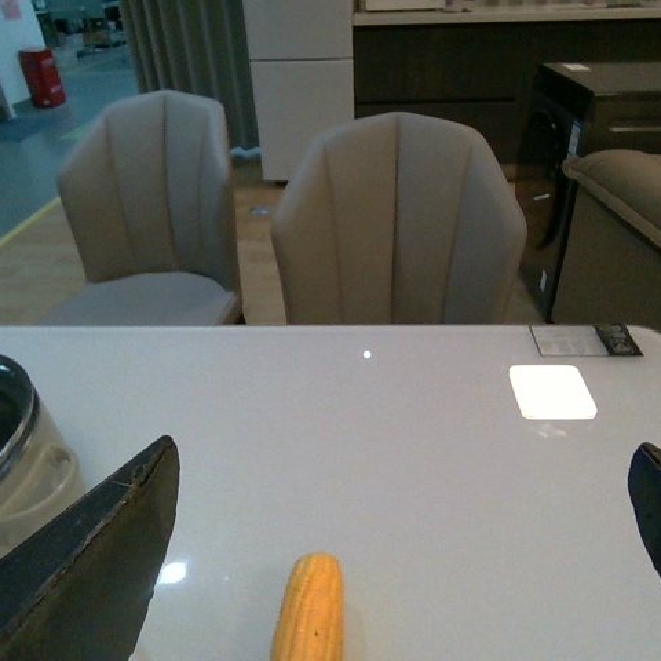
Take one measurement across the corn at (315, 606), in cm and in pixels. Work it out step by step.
Physical span ≈ 4.4 cm
Edges: (281, 606), (343, 606)
Span in the image = 343 − 281 = 62 px
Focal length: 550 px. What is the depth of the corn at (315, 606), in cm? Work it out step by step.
Depth = focal length × physical span / span in the image = 550 × 4.4 / 62 = 39.0 cm
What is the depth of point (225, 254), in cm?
139.3
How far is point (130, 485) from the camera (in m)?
0.083
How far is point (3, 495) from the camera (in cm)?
36.6
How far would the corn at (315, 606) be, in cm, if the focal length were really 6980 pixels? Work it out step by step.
Depth = focal length × physical span / span in the image = 6980 × 4.4 / 62 = 495.4 cm
